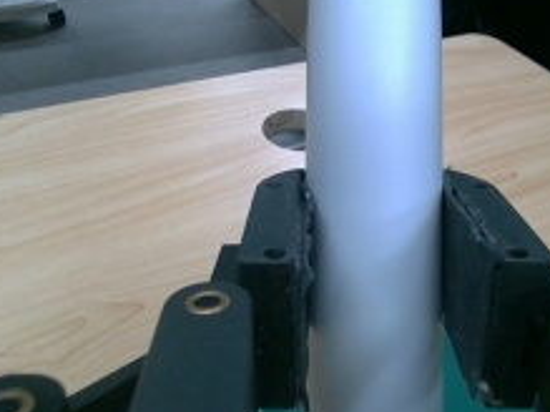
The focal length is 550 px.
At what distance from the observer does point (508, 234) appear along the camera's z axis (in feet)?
0.26

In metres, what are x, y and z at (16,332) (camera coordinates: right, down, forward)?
(-0.113, 0.056, 0.250)

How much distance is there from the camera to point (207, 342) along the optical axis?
0.07m

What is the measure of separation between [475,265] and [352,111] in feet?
0.11

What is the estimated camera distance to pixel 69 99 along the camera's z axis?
150.3cm

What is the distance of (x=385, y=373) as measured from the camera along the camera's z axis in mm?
92

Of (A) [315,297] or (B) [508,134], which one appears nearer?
(A) [315,297]

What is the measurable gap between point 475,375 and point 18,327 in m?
0.23

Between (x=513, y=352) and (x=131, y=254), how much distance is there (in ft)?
0.77

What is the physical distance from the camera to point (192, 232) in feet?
0.98

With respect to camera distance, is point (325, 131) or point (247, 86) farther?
point (247, 86)

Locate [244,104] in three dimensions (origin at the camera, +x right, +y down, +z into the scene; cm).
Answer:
(-2.1, -7.4, 39.6)

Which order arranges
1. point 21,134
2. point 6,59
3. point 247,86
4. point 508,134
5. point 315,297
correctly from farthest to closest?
point 6,59 → point 247,86 → point 508,134 → point 21,134 → point 315,297

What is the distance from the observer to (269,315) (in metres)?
0.08

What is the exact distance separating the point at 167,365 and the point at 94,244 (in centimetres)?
24.2

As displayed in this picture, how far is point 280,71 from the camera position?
1.424ft

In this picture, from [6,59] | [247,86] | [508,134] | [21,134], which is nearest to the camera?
[21,134]

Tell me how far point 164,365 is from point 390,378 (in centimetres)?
4.5

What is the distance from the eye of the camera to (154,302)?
265 millimetres

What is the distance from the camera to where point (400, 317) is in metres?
0.09

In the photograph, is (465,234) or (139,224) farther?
(139,224)

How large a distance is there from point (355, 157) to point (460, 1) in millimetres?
1364

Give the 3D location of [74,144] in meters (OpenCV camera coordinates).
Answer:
(-0.126, -0.039, 0.353)
